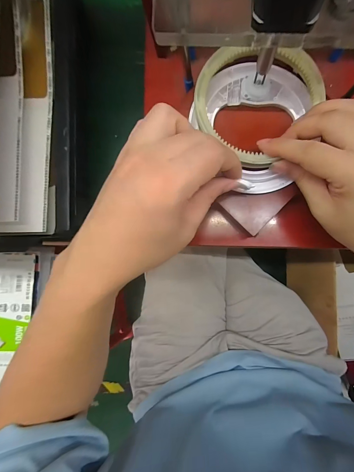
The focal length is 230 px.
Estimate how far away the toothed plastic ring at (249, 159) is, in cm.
22.6
